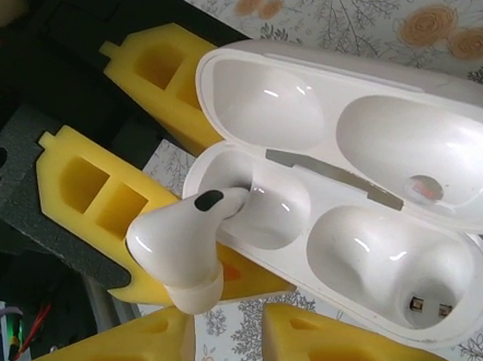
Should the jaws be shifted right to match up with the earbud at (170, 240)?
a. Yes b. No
b
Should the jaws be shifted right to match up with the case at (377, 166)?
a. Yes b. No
a
